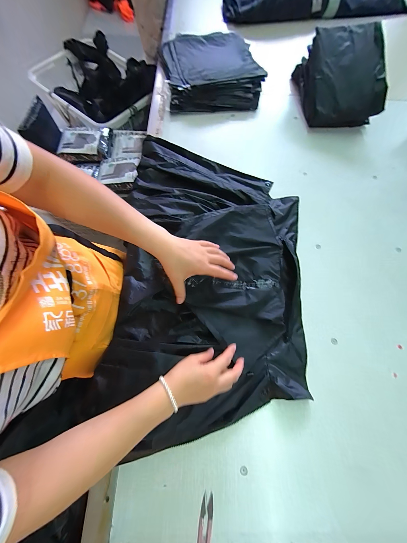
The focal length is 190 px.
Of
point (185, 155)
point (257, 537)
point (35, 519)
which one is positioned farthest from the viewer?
point (185, 155)

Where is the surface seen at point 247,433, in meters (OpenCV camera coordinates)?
(0.089, 0.331, 0.390)

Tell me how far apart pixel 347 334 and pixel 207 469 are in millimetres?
416

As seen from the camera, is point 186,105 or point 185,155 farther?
point 186,105

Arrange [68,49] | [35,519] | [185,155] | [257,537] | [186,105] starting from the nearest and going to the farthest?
[35,519]
[257,537]
[185,155]
[186,105]
[68,49]

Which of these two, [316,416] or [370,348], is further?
[370,348]

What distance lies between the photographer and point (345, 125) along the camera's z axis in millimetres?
657

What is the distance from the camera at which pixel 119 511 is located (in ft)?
1.13

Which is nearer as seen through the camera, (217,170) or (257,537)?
(257,537)

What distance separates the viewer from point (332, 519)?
1.135ft

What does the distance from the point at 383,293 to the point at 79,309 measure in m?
0.71

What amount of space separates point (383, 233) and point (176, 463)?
0.75m

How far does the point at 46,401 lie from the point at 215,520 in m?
0.45

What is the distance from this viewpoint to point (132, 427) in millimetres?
266

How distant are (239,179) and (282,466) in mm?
687

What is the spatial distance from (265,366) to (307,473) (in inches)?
7.97

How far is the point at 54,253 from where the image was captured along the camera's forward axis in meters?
0.30

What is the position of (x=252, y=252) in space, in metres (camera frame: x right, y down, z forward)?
(0.121, -0.047, 0.474)

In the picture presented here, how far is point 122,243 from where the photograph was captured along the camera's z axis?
76.0cm

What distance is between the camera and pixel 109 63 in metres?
1.36

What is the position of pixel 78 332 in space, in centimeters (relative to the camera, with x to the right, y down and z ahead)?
(-22.7, 11.1, 34.8)

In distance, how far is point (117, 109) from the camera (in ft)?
4.20

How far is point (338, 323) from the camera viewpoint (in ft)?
1.53
